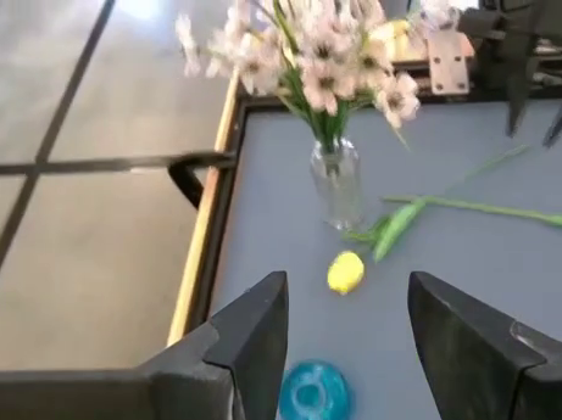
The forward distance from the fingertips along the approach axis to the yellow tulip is 310 mm.
